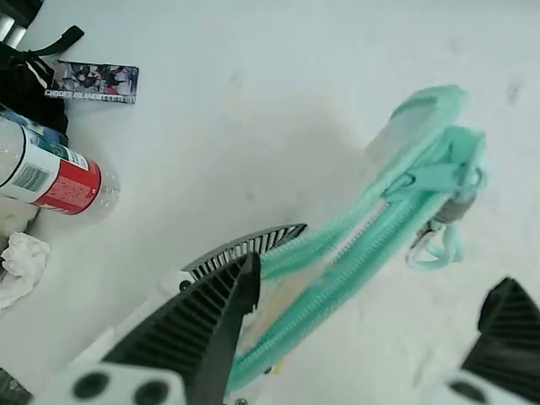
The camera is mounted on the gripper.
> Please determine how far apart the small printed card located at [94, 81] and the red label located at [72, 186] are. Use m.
Approximately 0.155m.
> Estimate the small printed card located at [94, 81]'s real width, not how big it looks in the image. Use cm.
Close to 4.6cm.
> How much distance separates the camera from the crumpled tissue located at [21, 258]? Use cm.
The crumpled tissue located at [21, 258] sits about 40.8cm away.
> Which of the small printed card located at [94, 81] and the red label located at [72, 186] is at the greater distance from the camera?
That would be the small printed card.
